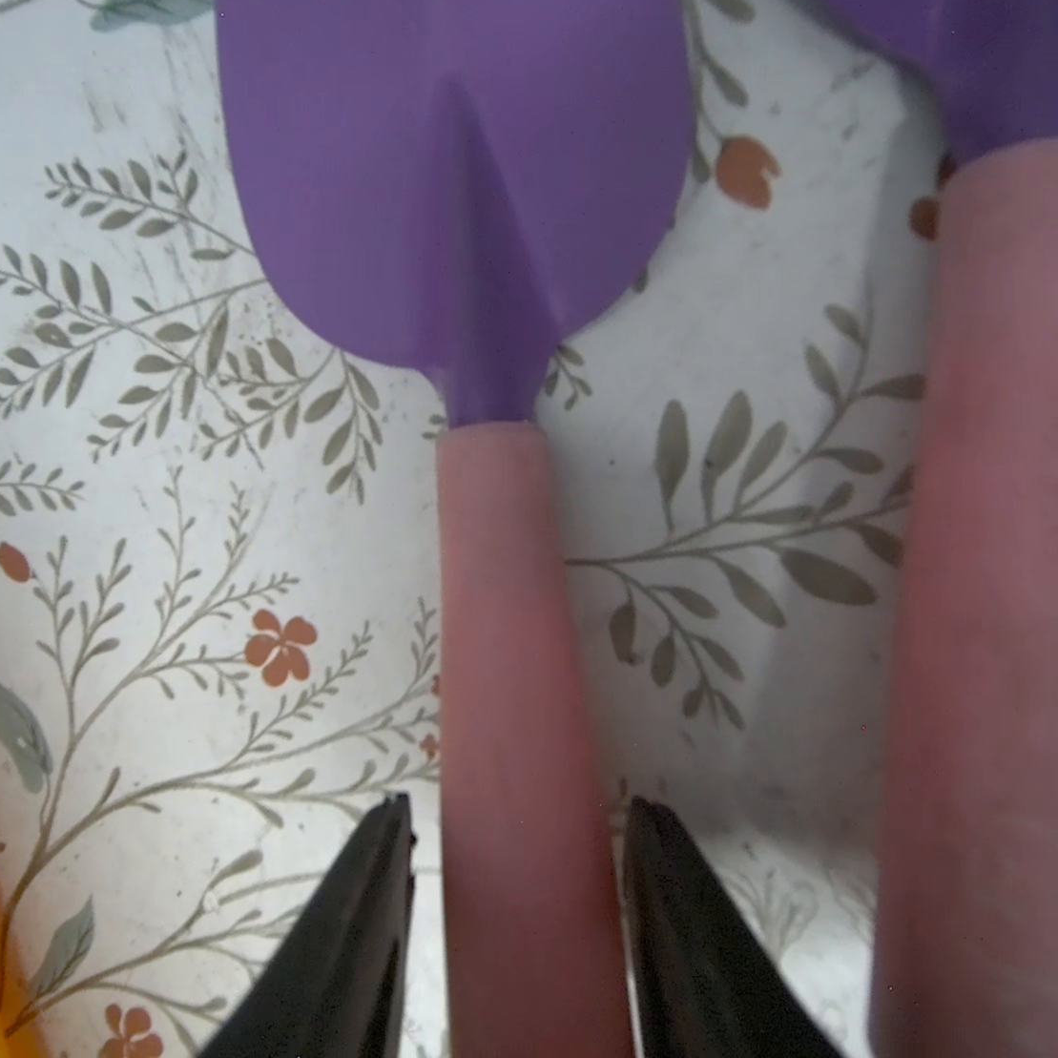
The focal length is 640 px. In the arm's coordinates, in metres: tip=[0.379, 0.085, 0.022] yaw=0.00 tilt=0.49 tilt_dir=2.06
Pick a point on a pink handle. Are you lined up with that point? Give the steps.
Pink handle: at (1015, 948)
Where the gripper would land: (530, 841)
Offset right in the picture ≈ 0.055 m
Offset up in the picture ≈ 0.007 m (as if seen from straight overhead; perspective puts the point's pixel below the landing spot)
Picture right, in the arm's axes = (cos(yaw), sin(yaw)) = (cos(0.00), sin(0.00)) = (1.000, 0.000)
Picture up, in the arm's axes = (-sin(yaw), cos(yaw)) = (0.000, 1.000)
Move = offset right × picture right + offset up × picture up = 0.055 × (1.000, 0.000) + 0.007 × (0.000, 1.000) = (0.055, 0.007) m
New position = tip + move = (0.379, 0.085) + (0.055, 0.007) = (0.434, 0.092) m
Length of the move = √(0.055² + 0.007²) = 0.055 m
Lined up (within 0.02 m)? 0.055 ≥ 0.02, so no
